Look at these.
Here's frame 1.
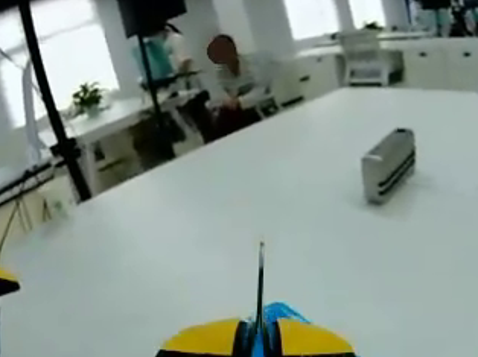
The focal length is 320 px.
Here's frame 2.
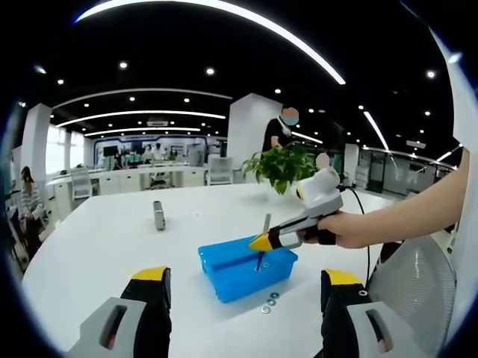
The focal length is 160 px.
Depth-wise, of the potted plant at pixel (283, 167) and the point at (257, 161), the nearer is the potted plant at pixel (283, 167).
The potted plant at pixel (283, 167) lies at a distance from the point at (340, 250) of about 44 centimetres.
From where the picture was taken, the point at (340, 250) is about 38 centimetres away.
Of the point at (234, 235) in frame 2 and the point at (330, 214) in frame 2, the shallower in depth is the point at (330, 214) in frame 2.
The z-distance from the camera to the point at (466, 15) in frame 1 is 373 centimetres.
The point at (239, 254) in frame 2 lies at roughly 34 centimetres from the camera.
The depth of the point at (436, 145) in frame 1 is 50 centimetres.
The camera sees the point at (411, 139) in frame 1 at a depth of 40 centimetres.
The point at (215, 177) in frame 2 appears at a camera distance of 297 centimetres.
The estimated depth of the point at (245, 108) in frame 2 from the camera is 311 centimetres.
